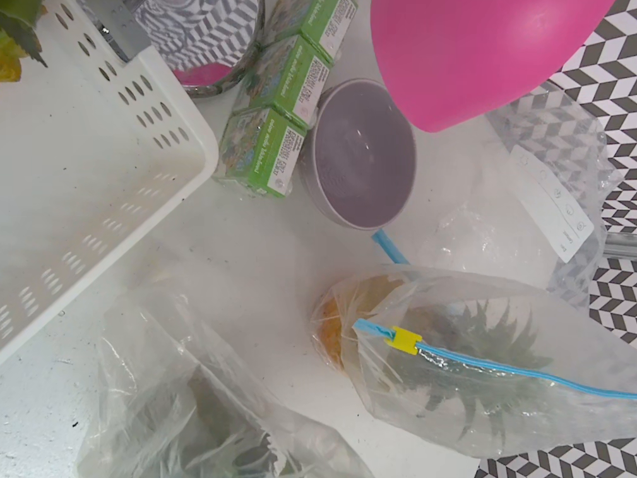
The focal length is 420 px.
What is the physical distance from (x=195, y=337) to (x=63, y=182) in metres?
0.14

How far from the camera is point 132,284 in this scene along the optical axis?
0.34 metres

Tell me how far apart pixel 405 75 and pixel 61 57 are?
225 mm

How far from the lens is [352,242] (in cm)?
44.9

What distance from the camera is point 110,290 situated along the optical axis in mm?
332

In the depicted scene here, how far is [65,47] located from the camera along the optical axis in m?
0.30

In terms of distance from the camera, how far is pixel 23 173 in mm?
296

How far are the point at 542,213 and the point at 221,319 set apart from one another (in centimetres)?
34.9

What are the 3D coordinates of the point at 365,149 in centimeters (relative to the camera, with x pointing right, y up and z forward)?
(4.8, 7.7, 41.2)

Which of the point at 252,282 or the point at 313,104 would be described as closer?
the point at 313,104

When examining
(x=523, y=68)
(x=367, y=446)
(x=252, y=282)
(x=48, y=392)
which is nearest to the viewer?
(x=523, y=68)

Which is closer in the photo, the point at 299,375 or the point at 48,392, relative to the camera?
the point at 48,392

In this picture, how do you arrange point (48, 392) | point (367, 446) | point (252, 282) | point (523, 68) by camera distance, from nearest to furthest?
point (523, 68), point (48, 392), point (252, 282), point (367, 446)

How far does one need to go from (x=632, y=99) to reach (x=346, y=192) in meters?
0.34

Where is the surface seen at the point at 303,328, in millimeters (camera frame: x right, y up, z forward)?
(-13, -86, 422)

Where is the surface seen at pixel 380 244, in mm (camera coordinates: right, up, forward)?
(70, -8, 460)

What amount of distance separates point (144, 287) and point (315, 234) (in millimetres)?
163

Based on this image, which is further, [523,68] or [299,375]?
[299,375]

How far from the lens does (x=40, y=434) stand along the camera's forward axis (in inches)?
12.25

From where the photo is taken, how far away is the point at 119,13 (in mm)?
244

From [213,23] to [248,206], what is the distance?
132 mm

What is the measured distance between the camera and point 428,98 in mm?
234

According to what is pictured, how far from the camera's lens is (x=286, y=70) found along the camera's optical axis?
315 mm
